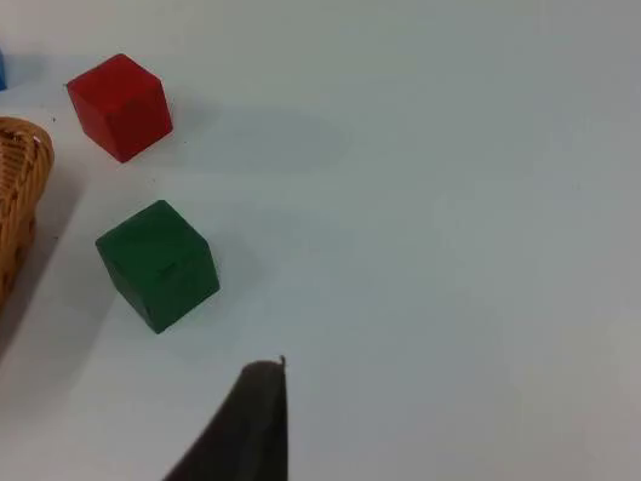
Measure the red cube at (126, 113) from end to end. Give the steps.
Physical size ~ 6.8 cm
Opposite edges: (98, 64), (146, 148)
Apparent size = sqrt((146 - 98)**2 + (148 - 64)**2) = 97 px
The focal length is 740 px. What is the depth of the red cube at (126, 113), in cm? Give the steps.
Depth = focal length * physical size / apparent size = 740 * 6.8 / 97 = 51.9 cm
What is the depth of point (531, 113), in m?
0.560
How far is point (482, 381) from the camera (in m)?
0.418
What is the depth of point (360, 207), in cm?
50.5
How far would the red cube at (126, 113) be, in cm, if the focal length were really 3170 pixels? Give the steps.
Depth = focal length * physical size / apparent size = 3170 * 6.8 / 97 = 222.2 cm
